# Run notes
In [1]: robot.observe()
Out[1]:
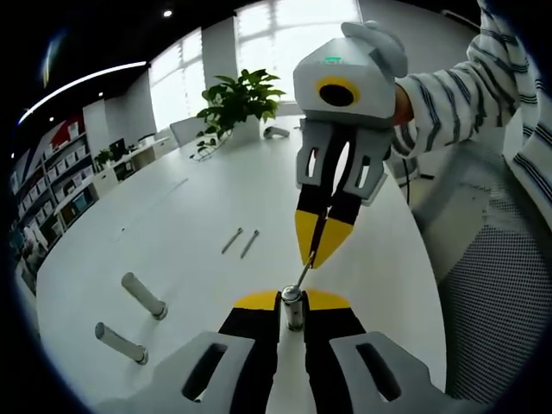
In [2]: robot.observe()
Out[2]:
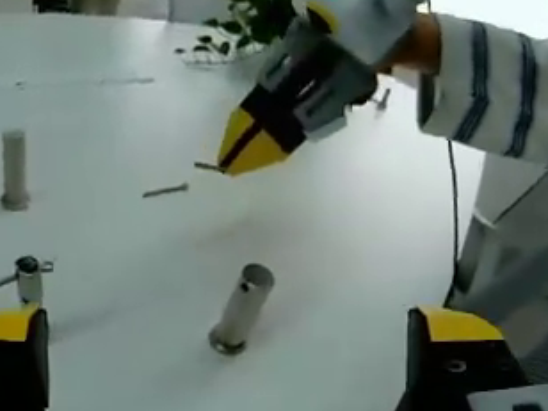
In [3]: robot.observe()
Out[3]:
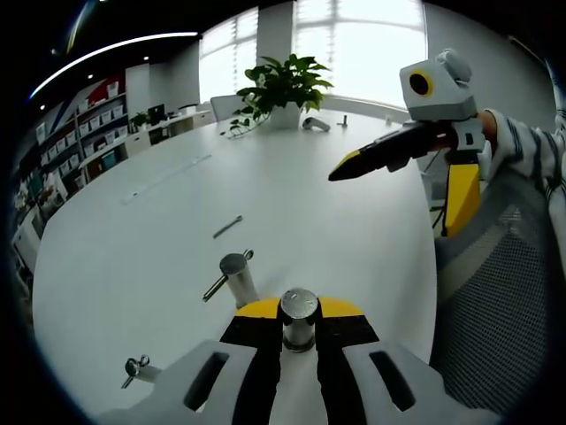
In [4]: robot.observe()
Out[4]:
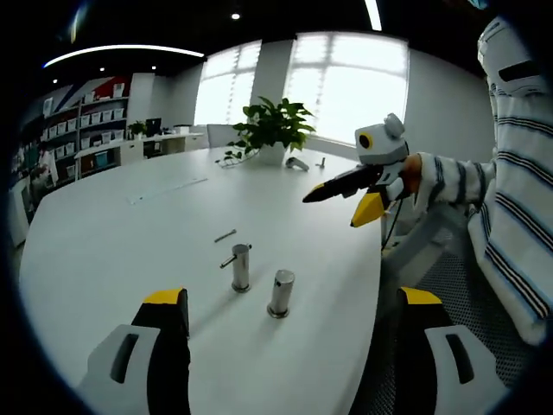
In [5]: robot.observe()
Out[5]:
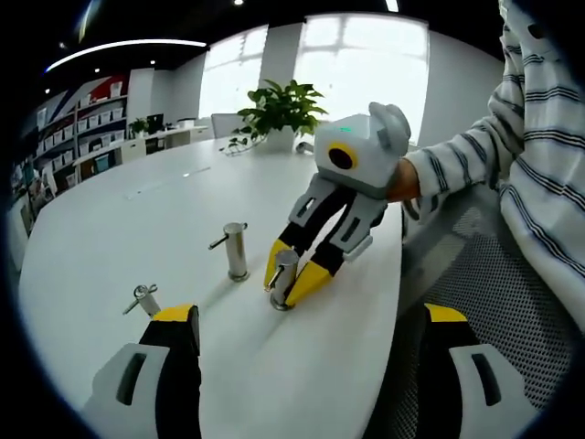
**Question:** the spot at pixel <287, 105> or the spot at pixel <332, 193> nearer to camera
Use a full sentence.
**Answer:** Between the spot at pixel <287, 105> and the spot at pixel <332, 193>, the one more in the foreground is the spot at pixel <332, 193>.

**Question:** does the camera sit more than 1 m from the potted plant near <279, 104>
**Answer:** nope

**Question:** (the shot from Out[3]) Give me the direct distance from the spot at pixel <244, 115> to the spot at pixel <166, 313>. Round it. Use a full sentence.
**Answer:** The estimated distance from the spot at pixel <166, 313> to the spot at pixel <244, 115> is 1.4 m.

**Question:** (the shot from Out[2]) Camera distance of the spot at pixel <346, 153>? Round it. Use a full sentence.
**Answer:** The picture puts the spot at pixel <346, 153> at a depth of 0.6 m.

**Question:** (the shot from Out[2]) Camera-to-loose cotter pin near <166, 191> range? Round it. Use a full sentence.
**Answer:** The camera depth at the loose cotter pin near <166, 191> is 0.4 m.

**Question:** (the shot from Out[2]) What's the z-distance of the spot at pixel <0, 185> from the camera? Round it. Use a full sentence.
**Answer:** The picture puts the spot at pixel <0, 185> at a depth of 0.3 m.

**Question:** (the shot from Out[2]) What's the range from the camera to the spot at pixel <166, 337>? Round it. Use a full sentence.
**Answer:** From where the picture was taken, the spot at pixel <166, 337> is about 0.2 m away.

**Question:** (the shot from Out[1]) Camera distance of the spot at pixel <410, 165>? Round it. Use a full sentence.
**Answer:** Measured from the camera, the spot at pixel <410, 165> is 1.1 m away.

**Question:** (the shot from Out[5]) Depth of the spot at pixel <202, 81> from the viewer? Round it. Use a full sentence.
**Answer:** From the lens, the spot at pixel <202, 81> is about 2.9 m away.

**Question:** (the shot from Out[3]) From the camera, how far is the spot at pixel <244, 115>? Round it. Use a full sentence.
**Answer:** Relative to the camera, the spot at pixel <244, 115> sits at a depth of 1.2 m.

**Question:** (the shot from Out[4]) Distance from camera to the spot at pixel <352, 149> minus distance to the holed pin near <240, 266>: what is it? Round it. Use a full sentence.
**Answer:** The extra depth of the spot at pixel <352, 149> over the holed pin near <240, 266> is 2.0 m.

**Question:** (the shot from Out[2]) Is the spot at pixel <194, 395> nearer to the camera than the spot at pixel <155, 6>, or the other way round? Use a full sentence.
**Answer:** Of the spot at pixel <155, 6> and the spot at pixel <194, 395>, the lower depth value goes to the spot at pixel <194, 395>.

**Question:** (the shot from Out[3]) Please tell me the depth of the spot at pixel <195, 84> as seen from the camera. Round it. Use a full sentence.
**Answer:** Seen from the camera, the spot at pixel <195, 84> lies at a depth of 3.0 m.

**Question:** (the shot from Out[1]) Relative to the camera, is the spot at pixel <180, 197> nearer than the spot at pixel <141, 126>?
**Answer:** yep

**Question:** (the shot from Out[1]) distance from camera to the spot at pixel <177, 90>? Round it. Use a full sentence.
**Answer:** The spot at pixel <177, 90> is at a depth of 2.4 m.

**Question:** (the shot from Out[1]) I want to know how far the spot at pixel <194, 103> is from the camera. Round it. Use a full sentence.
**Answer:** The spot at pixel <194, 103> appears at a camera distance of 2.5 m.

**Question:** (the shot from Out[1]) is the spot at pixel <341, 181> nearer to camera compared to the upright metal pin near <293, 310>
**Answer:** nope

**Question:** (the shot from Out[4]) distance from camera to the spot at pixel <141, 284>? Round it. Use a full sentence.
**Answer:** Judging by eye, the spot at pixel <141, 284> is 0.2 m from the camera.

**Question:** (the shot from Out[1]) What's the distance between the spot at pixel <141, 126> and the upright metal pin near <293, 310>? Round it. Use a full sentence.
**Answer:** The upright metal pin near <293, 310> lies at a distance from the spot at pixel <141, 126> of about 5.2 m.

